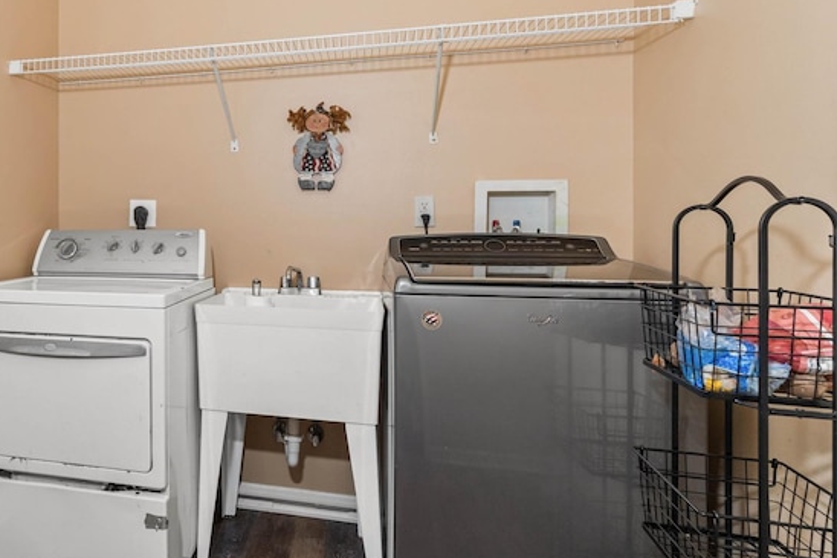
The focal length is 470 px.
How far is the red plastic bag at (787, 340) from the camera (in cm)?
77.6
